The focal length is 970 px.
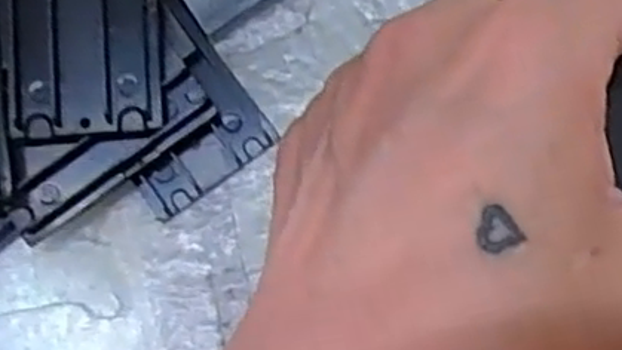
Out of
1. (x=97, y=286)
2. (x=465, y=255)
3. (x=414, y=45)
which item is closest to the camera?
(x=465, y=255)

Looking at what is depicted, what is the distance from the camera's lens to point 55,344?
234mm

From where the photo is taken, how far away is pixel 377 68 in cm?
18.2

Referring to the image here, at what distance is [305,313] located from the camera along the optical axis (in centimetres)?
16.4

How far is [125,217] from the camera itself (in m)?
0.237

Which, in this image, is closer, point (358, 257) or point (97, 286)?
point (358, 257)

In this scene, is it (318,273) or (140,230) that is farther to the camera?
(140,230)

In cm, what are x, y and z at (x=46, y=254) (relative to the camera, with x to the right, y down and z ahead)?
(-6.5, 1.9, 23.6)

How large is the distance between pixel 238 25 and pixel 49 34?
0.153ft

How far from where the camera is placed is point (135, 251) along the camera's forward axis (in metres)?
0.236

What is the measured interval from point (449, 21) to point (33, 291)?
0.124 meters

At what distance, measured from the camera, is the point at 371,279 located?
0.524 feet

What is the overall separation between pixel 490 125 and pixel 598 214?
25 mm

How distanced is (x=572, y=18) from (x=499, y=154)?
3.1 centimetres

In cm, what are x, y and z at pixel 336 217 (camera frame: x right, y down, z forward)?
(0.4, 0.7, 17.0)

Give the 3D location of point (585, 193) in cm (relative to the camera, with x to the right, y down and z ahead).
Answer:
(4.7, 0.3, 16.6)

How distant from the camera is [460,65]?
6.74 inches

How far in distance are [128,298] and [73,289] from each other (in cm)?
1.4

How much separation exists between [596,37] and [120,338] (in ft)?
0.426

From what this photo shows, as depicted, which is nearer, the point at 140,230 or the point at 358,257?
the point at 358,257

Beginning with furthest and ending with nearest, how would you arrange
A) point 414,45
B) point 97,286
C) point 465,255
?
point 97,286
point 414,45
point 465,255

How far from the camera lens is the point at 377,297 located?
0.519ft

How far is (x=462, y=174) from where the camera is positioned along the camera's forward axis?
161 millimetres
